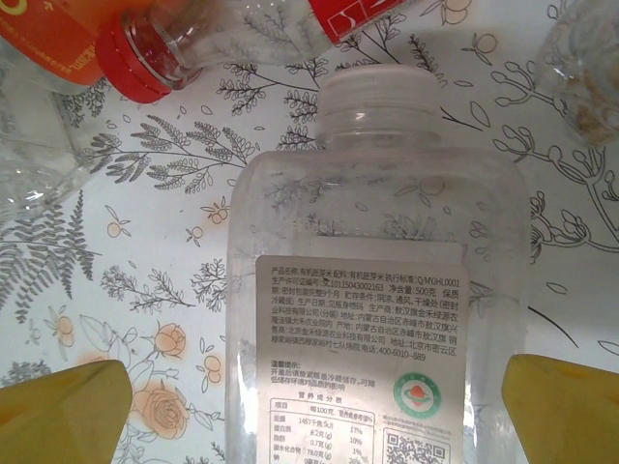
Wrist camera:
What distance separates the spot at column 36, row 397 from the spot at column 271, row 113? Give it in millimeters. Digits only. 131
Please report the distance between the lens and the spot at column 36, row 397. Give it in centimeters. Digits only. 7.1
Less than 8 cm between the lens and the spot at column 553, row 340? Nope
